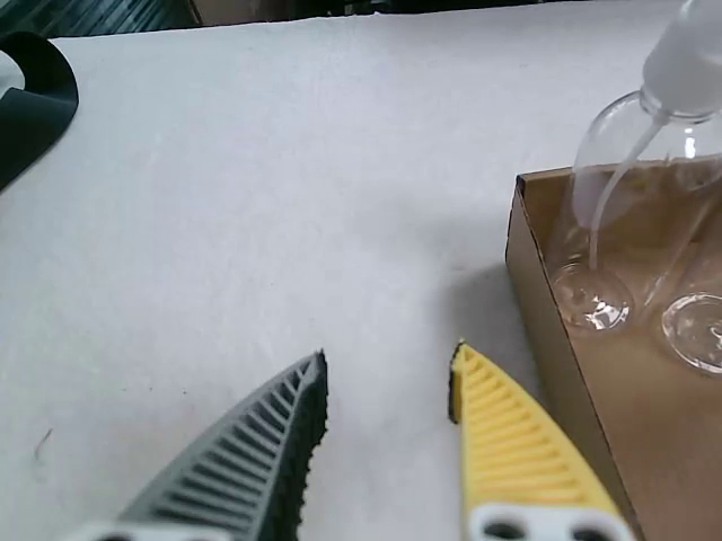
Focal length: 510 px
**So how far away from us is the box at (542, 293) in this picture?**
191 millimeters

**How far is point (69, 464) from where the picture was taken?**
215 millimeters

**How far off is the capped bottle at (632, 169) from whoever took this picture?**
157 millimeters

